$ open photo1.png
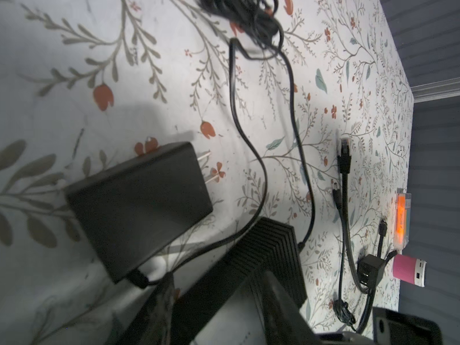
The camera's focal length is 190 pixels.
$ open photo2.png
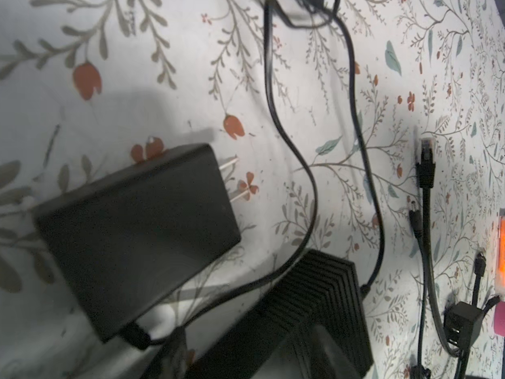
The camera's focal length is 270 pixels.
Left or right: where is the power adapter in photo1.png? left
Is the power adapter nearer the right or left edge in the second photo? left
